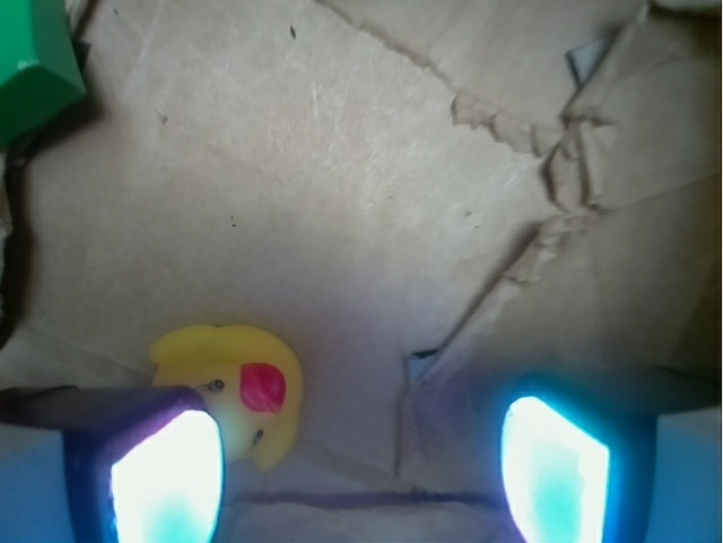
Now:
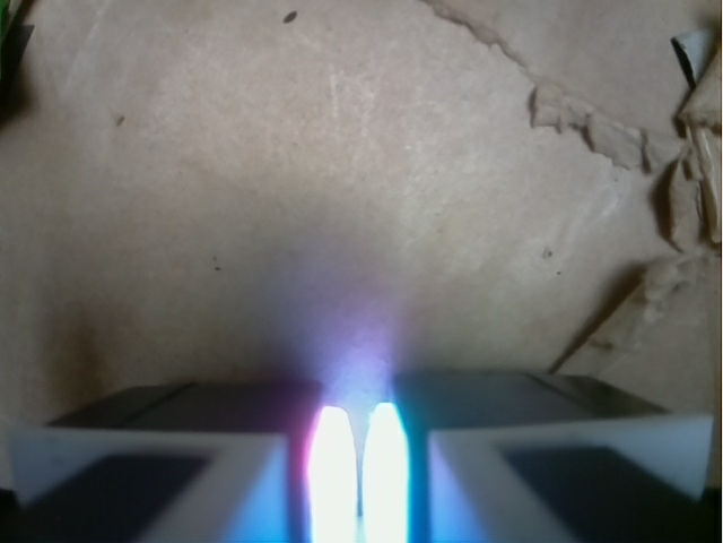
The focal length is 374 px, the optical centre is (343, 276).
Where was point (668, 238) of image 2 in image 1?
[554, 201]
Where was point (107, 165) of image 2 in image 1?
[155, 151]
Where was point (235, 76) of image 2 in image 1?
[246, 89]
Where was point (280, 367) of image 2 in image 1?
[279, 295]
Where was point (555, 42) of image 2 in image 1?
[471, 63]
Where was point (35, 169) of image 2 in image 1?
[100, 153]
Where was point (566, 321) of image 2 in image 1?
[482, 262]
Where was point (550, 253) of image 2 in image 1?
[469, 213]
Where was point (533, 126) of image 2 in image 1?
[455, 124]
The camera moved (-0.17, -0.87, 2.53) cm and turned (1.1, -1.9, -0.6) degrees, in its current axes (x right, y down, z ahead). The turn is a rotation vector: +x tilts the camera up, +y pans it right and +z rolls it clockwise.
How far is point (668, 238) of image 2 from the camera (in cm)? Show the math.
Same point in image 1: (554, 201)
Lens distortion: too large to triangulate
Estimated depth ~ 5.8 cm
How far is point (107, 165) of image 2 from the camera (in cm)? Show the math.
Same point in image 1: (155, 151)
Lens distortion: too large to triangulate
Estimated depth ~ 5.5 cm
